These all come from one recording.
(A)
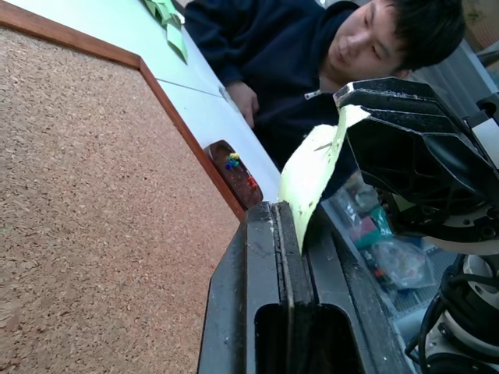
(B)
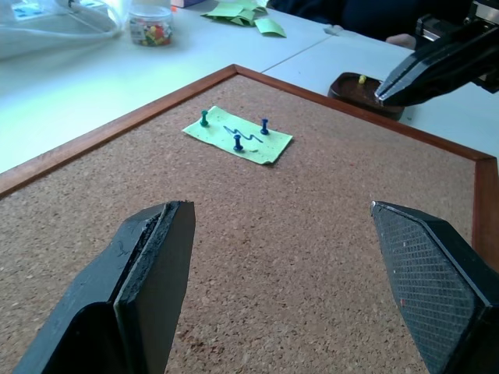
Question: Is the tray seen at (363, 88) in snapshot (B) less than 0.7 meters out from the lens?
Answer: Yes.

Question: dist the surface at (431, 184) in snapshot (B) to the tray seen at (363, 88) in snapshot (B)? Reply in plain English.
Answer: Looks like 0.178 meters.

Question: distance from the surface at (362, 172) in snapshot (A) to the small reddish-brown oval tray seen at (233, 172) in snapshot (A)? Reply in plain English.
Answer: About 0.252 meters, straight-line.

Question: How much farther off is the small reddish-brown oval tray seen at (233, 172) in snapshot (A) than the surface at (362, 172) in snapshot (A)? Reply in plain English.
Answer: by 0.246 meters

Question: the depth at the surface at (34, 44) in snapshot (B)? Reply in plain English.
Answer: It's about 0.368 meters away.

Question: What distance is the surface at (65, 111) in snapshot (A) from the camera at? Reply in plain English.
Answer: It's 0.164 meters away.

